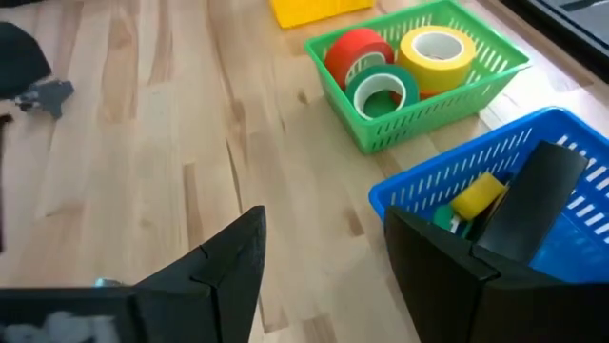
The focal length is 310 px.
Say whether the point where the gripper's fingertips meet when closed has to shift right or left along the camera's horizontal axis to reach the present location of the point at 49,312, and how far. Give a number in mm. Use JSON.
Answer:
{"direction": "left", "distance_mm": 40}

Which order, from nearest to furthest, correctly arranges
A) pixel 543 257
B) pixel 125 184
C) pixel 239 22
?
pixel 543 257, pixel 125 184, pixel 239 22

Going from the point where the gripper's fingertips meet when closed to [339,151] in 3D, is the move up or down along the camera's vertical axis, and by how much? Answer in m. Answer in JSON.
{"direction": "up", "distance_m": 0.035}

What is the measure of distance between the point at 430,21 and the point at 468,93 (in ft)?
0.352

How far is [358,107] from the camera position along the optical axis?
26.5cm

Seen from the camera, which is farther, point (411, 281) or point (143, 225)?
point (143, 225)

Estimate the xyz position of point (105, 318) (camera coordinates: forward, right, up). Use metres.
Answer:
(0.036, -0.023, -0.017)

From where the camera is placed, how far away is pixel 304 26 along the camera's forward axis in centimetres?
38.6

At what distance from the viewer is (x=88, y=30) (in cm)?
43.0

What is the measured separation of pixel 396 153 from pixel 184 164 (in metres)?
0.190

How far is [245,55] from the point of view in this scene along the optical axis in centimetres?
36.4

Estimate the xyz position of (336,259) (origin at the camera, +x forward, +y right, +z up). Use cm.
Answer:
(22.3, 2.5, -6.4)

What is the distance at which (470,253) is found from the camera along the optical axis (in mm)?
73

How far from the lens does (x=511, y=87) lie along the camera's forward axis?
29.7 cm

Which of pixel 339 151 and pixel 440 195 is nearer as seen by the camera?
pixel 440 195

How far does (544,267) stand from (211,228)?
23.6 centimetres

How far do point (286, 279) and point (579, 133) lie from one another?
0.212 m

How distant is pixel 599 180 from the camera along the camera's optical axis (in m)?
0.193

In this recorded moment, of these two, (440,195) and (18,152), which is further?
(18,152)

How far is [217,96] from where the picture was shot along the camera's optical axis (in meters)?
0.329

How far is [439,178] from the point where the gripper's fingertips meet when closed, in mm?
125

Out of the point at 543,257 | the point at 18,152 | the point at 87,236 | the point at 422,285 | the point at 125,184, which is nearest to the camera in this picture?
the point at 422,285

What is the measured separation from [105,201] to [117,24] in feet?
0.971

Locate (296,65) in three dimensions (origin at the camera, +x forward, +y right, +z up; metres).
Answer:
(0.346, -0.006, 0.116)

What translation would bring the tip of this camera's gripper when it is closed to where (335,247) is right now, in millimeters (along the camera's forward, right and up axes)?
(119, 14, -38)

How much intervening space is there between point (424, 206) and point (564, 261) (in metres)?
0.095

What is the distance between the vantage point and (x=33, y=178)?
0.947ft
